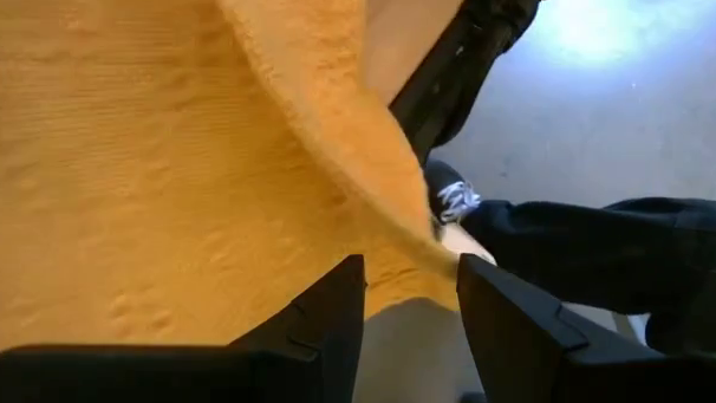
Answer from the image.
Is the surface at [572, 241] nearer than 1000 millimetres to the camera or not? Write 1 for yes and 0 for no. 1
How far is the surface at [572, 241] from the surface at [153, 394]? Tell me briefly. Measured point to point, the surface at [572, 241] and the surface at [153, 394] are 52.6 centimetres apart.
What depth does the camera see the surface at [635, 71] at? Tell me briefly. Along the camera's viewing axis, the surface at [635, 71] is 87.8 centimetres out.
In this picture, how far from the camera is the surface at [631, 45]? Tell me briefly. Seen from the camera, the surface at [631, 45] lies at a depth of 88.5 centimetres.
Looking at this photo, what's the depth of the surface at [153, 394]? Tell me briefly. The depth of the surface at [153, 394] is 3.7 centimetres.
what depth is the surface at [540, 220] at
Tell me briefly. In this image, the depth of the surface at [540, 220] is roughly 53.3 centimetres.
